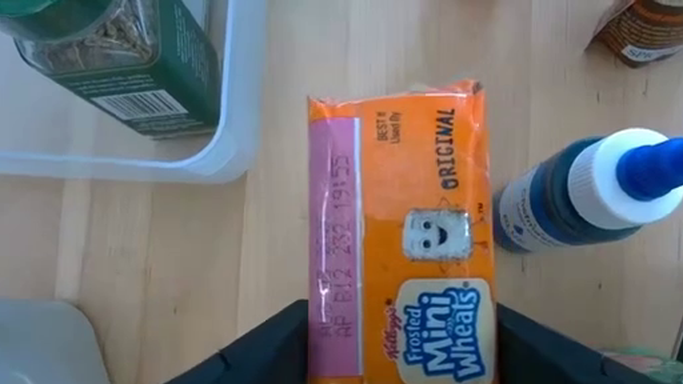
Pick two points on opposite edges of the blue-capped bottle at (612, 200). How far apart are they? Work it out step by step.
Real size ≈ 3.1 cm
Opposite edges: (599, 138), (621, 238)
Size in pixels = √((621 - 599)² + (238 - 138)²) = 102 px
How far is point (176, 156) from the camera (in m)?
0.218
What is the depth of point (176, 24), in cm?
15.9
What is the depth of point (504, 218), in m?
0.190
